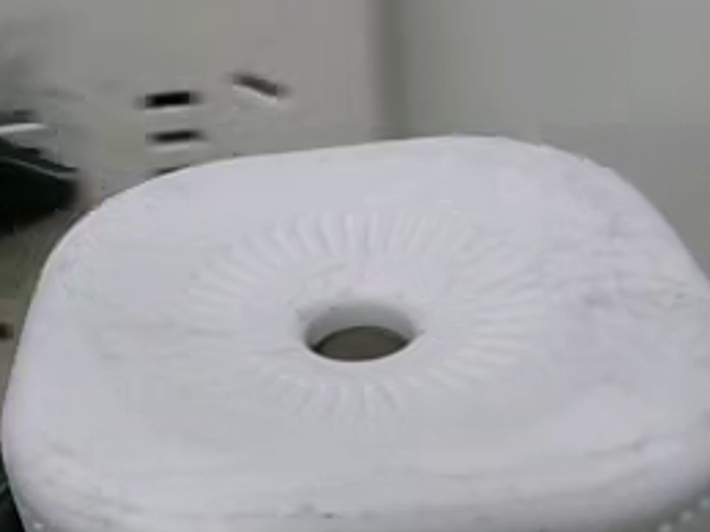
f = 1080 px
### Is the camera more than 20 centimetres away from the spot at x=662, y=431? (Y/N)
N.

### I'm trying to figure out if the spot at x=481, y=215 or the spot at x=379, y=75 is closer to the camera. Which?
The spot at x=481, y=215.

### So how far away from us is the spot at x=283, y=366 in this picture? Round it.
About 8 centimetres.

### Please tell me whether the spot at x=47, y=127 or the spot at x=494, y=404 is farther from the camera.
The spot at x=47, y=127.

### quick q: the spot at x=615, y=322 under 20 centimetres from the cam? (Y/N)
Y.

